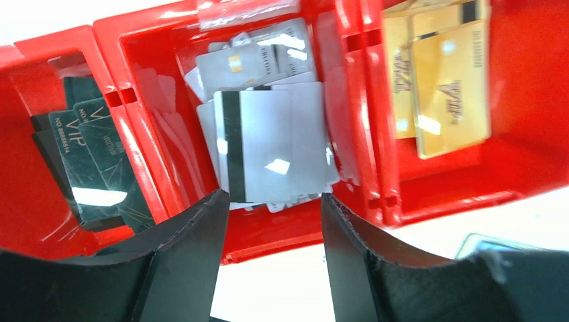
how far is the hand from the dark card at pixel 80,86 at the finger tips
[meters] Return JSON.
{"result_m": 0.161}
